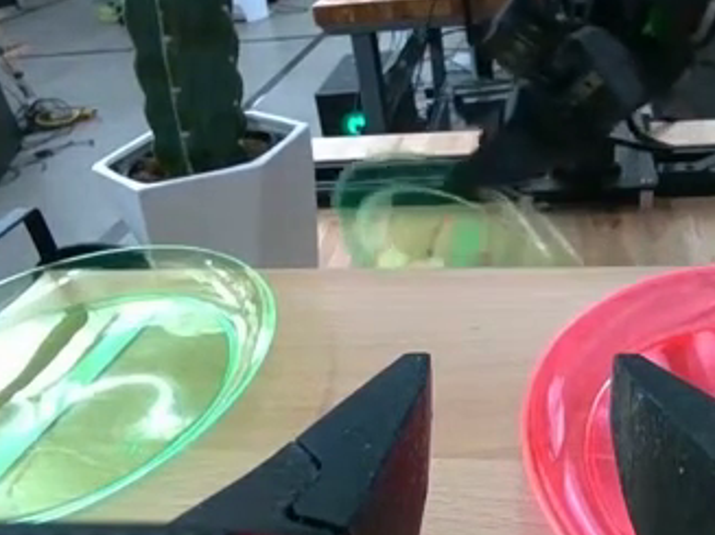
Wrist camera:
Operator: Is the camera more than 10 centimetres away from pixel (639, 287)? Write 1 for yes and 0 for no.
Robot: 1
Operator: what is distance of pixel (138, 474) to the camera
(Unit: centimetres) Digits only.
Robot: 24
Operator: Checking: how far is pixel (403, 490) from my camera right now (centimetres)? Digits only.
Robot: 8
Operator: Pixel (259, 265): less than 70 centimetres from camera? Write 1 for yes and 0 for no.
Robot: 1
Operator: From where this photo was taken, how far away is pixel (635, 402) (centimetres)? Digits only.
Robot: 9
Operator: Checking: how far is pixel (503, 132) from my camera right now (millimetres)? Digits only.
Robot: 457
